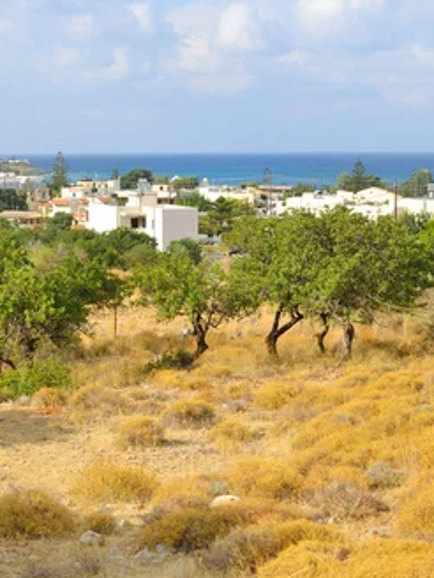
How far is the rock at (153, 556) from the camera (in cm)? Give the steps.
Opposite edges: (132, 558), (169, 552)
Physical span ≈ 37.2 cm
Span in the image = √((169 - 132)² + (558 - 552)²) = 37 px
Focal length ≈ 860 px
Distance = focal length · physical span / span in the image = 860 · 37.2 / 37 = 864.6 cm
